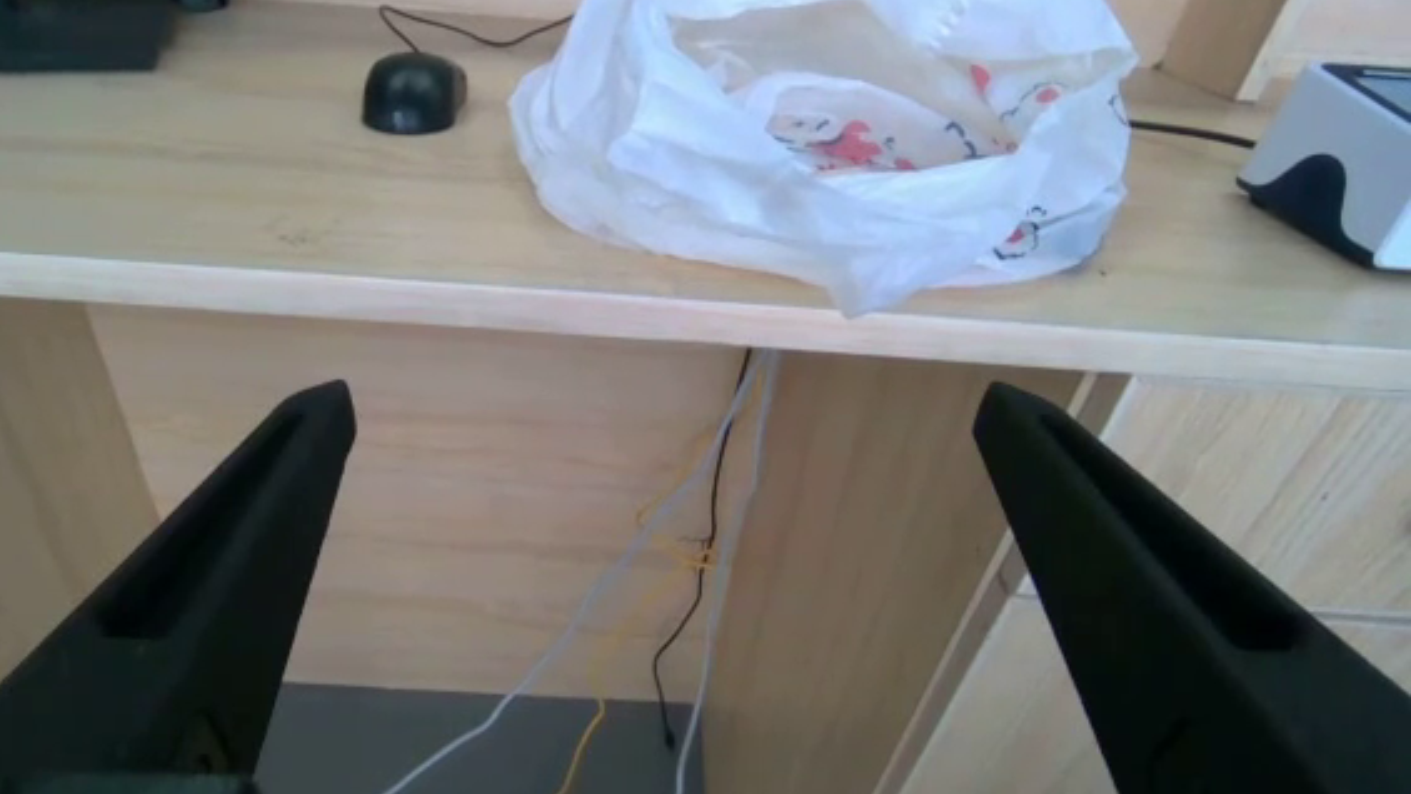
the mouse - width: 56 mm
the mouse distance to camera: 438 mm
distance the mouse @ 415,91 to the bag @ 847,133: 242 mm
